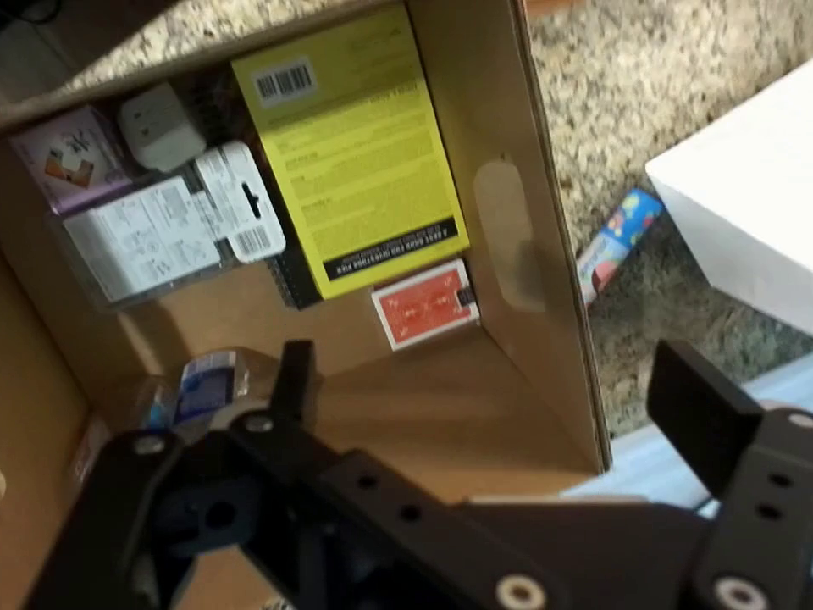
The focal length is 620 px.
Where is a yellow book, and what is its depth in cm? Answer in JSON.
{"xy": [335, 87], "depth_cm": 48.4}
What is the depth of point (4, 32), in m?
1.21
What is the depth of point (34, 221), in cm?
52.4
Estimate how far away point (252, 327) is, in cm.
59.2
